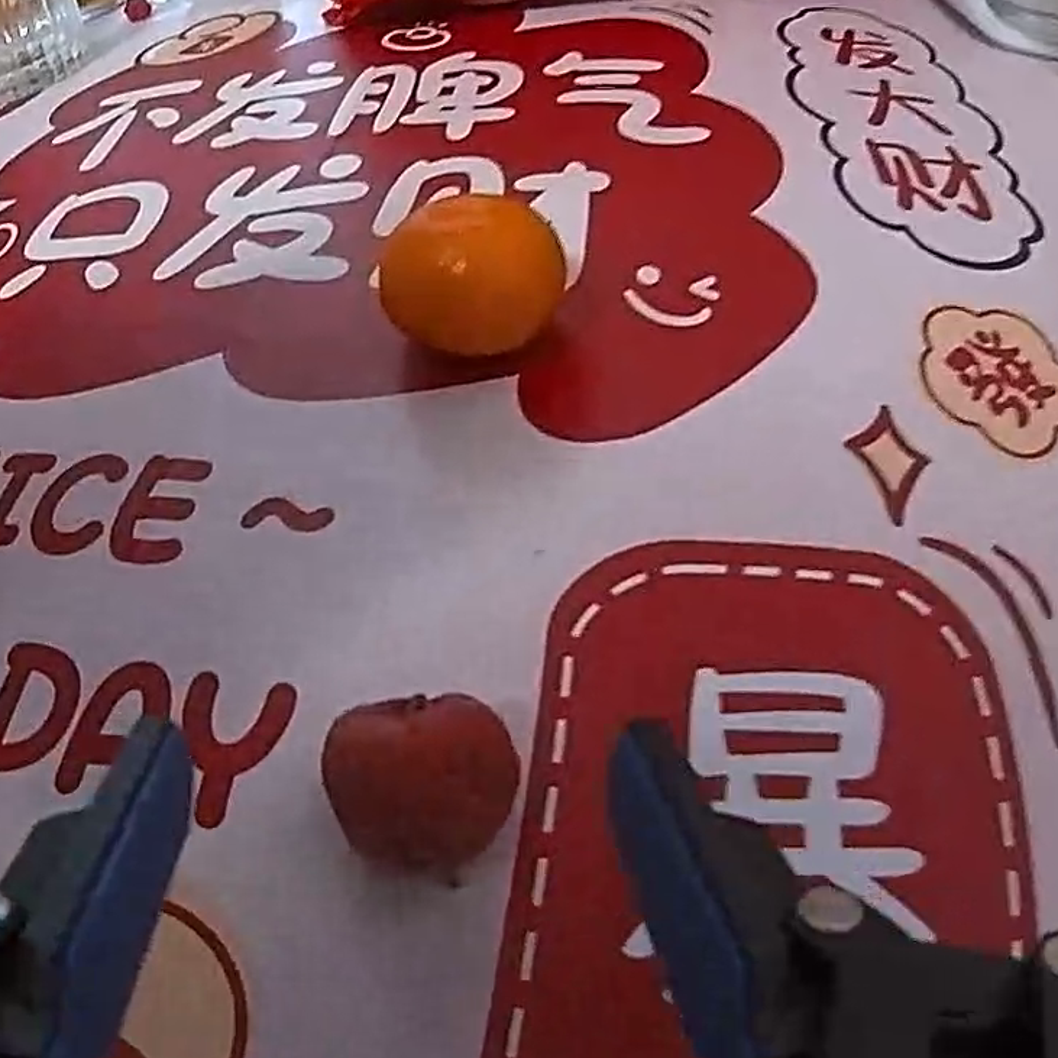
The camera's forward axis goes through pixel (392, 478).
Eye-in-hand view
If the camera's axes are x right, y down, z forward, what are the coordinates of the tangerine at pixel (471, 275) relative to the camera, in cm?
[1.6, -5.3, 19.9]

